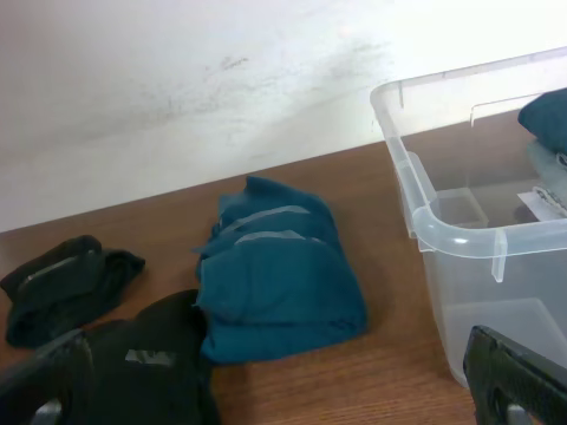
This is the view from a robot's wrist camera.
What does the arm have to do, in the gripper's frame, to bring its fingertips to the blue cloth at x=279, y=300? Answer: 0.2 centimetres left; 10.5 centimetres down; 14.9 centimetres forward
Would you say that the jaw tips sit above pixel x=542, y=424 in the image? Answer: yes
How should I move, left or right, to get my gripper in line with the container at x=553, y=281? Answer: right
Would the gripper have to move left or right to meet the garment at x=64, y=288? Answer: left
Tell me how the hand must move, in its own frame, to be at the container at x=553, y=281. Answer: 13.0 centimetres right; 3.7 centimetres down; 7.9 centimetres forward
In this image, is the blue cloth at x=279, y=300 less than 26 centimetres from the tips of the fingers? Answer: yes
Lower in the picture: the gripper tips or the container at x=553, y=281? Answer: the gripper tips
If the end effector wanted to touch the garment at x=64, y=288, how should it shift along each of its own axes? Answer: 22.3 centimetres left; 16.8 centimetres down; 24.5 centimetres forward
